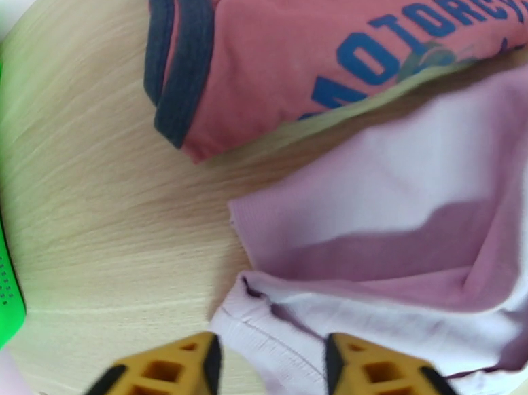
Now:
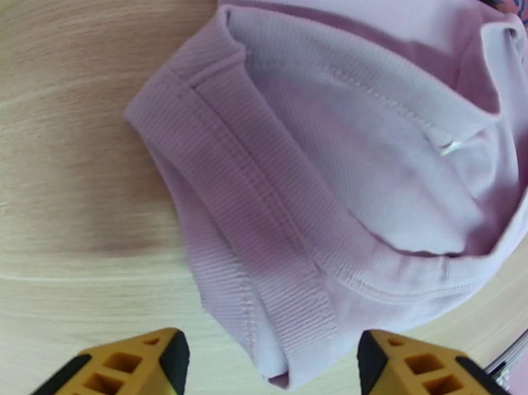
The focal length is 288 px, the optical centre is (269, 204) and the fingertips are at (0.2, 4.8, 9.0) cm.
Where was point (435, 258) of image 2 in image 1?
[472, 374]
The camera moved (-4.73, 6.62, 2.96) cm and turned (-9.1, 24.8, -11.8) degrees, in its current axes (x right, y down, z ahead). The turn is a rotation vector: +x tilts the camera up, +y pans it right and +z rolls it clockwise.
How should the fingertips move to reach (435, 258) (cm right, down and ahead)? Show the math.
Match in image 1: (472, 374)
Lens distortion: too large to triangulate
Estimated depth ~ 12.9 cm
Right of the camera ~ 8.7 cm
Down from the camera ~ 2.8 cm
Offset = (right, down, depth) - fingertips = (8.7, 2.8, 12.9) - (0.2, 4.8, 9.0) = (8.5, -2.0, 3.9) cm
Between the fingers? no
